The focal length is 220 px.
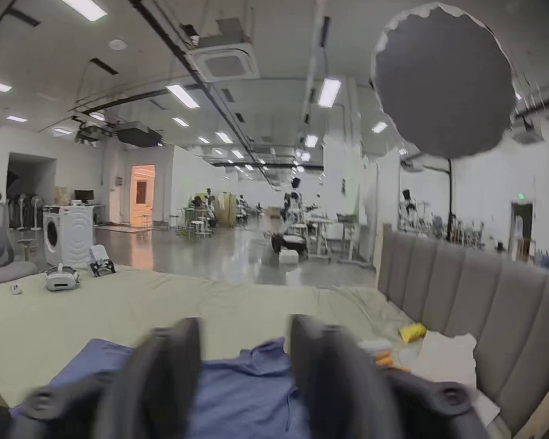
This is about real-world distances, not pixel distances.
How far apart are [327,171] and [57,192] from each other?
20.763 feet

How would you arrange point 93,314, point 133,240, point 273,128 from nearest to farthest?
1. point 93,314
2. point 133,240
3. point 273,128

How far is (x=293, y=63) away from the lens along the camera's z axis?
525.6 cm

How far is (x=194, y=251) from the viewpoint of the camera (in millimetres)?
4103

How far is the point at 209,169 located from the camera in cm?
763.0

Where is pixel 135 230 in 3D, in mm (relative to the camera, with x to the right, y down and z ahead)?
(-4422, 336, 5980)

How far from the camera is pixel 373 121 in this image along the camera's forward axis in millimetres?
7185

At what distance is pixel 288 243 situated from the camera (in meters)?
4.212

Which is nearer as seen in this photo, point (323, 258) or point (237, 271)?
point (237, 271)

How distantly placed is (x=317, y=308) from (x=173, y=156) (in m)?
7.241

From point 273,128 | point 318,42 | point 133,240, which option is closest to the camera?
point 318,42

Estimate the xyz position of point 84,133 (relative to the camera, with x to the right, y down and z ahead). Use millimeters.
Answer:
(-6665, -3209, 5329)

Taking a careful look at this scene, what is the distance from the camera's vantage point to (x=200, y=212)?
6.573 metres

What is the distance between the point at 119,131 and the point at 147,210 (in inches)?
117.93

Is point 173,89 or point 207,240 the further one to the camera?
point 207,240

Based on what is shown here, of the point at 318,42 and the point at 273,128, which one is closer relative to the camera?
the point at 318,42

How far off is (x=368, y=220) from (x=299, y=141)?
5.137 meters

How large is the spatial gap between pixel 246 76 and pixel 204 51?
0.942 metres

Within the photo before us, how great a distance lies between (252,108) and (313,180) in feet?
12.046

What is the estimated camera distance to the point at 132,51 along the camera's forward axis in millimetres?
3956

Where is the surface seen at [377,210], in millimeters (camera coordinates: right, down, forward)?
(1709, -146, 3367)

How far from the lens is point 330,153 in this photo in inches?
247.58

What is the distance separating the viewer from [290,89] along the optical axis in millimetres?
6567
